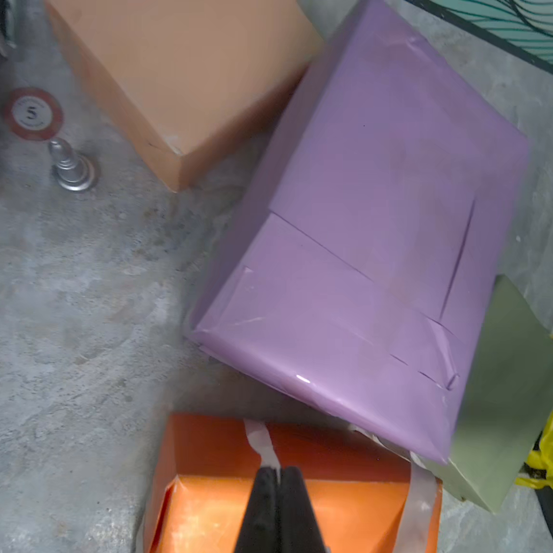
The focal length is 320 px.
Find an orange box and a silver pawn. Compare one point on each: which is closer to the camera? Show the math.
Orange box: at (356, 477), depth: about 20.3 cm
Silver pawn: at (74, 169), depth: about 23.7 cm
Comparison: 20.3 < 23.7
Closer to the camera: orange box
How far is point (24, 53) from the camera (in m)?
0.258
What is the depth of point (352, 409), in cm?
17.8
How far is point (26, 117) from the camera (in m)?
0.252
